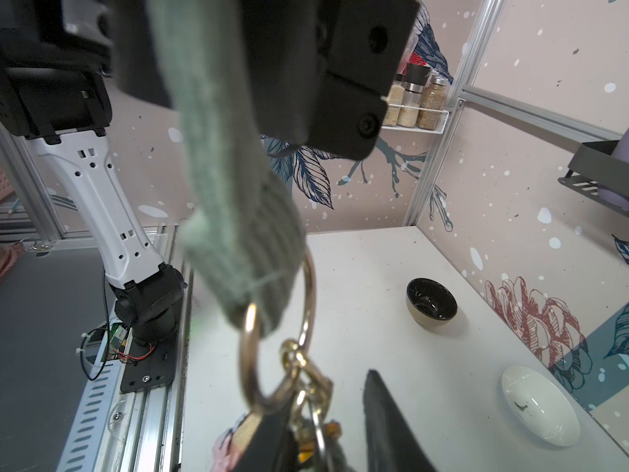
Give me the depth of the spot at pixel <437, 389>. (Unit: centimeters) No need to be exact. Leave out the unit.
49
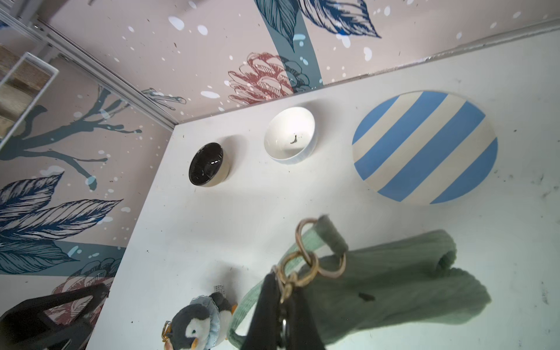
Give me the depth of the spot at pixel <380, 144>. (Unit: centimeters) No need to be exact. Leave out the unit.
37
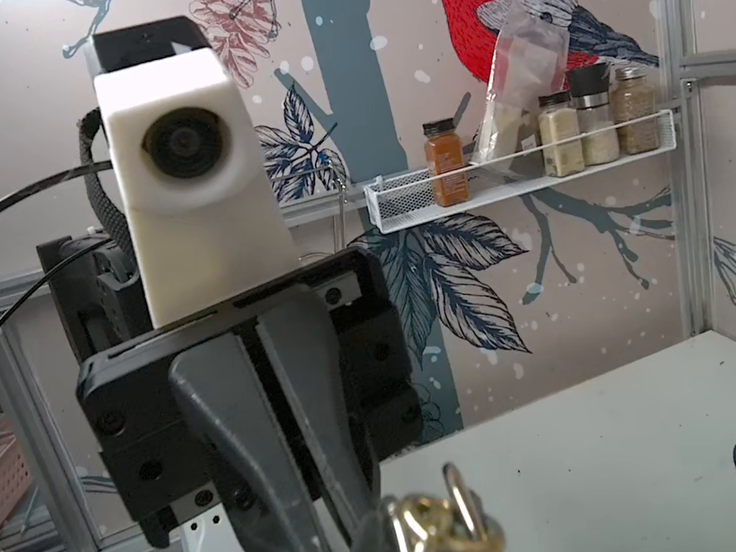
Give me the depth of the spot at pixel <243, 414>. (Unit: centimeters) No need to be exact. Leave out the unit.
15
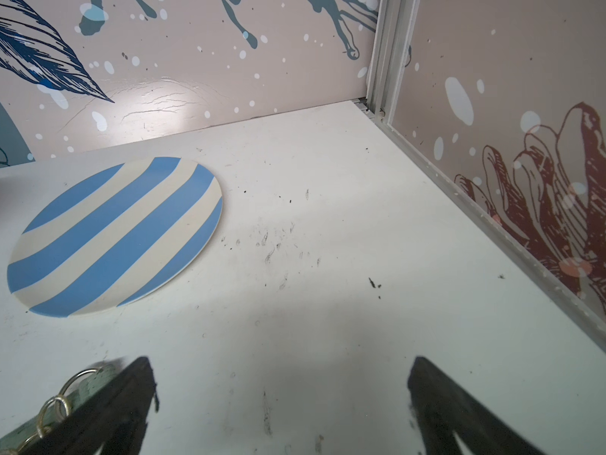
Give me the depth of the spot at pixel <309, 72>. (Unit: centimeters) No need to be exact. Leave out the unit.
44
